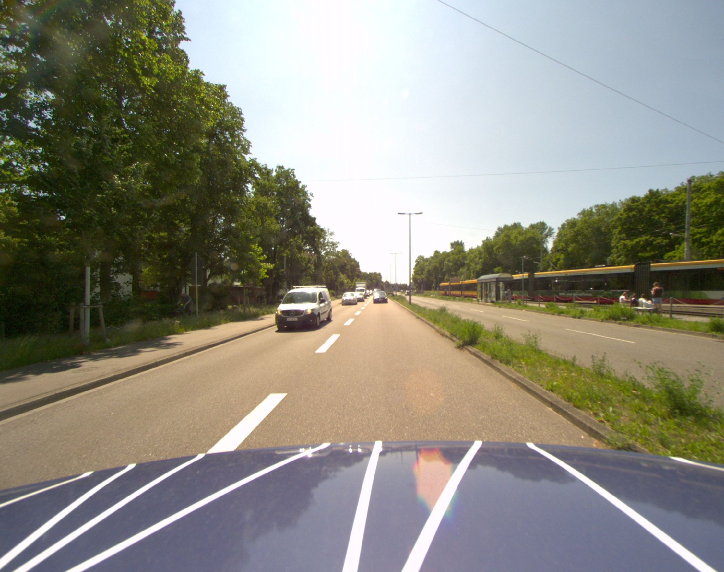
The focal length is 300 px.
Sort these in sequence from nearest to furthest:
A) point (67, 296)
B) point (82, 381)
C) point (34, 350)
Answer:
1. point (82, 381)
2. point (34, 350)
3. point (67, 296)

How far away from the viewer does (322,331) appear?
12388 mm

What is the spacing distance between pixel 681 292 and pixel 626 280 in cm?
536

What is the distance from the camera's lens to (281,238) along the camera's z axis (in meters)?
32.3

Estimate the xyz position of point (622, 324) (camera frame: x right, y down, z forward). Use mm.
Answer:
(11511, 1725, 12329)

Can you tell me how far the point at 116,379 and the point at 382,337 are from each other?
701cm

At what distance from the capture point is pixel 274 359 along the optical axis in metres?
7.55

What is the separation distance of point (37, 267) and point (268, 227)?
647 inches

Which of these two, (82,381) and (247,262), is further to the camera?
(247,262)

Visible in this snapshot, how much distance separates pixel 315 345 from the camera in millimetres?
9104

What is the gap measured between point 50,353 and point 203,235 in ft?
50.0

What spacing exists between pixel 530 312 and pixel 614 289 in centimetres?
1265

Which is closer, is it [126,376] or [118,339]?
[126,376]

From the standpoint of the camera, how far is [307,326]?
11994 mm

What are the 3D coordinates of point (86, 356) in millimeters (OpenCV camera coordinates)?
(-7008, 1827, 7930)

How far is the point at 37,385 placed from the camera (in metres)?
5.70

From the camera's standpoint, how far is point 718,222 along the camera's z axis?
31516 millimetres

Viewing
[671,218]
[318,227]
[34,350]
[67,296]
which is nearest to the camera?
[34,350]

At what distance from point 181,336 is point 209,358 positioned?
4385 millimetres

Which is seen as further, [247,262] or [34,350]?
[247,262]

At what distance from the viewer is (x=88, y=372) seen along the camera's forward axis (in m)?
6.53

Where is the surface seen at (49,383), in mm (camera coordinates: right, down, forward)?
(-5793, 1831, 5804)

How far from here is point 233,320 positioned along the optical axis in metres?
15.5
